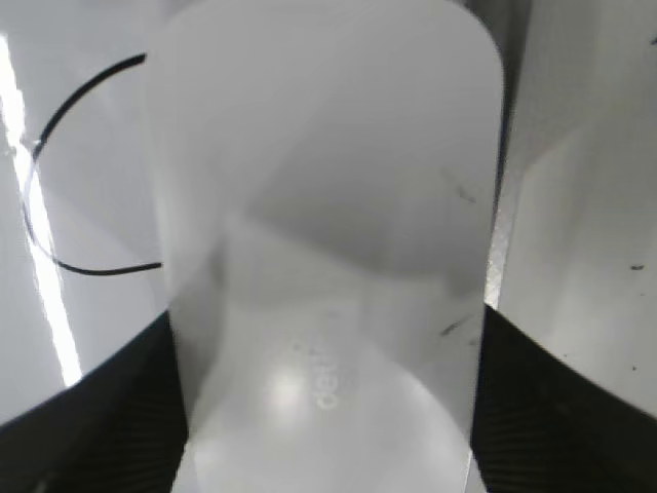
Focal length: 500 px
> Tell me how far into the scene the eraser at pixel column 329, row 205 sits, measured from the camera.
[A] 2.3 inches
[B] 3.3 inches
[B]
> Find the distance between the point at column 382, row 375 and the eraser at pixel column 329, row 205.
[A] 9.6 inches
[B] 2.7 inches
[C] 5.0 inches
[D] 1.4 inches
[D]
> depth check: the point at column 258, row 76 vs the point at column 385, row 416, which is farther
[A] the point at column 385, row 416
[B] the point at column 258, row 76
[A]
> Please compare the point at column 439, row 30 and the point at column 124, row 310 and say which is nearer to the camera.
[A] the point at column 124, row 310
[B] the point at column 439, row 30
[B]
